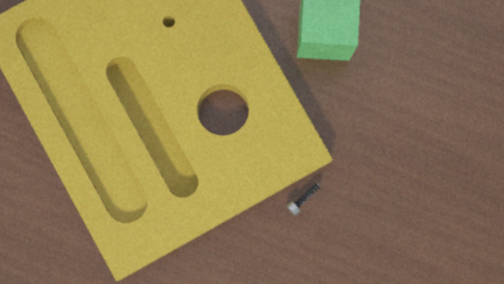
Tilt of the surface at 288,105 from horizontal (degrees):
0
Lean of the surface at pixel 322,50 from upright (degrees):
0
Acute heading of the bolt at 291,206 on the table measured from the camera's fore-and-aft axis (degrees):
44
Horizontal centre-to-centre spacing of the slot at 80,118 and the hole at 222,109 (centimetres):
7
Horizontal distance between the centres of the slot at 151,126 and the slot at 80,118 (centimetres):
4
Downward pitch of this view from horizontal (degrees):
81
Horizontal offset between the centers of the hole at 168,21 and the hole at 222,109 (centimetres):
5
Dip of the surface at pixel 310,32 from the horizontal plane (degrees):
0
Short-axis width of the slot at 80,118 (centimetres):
2
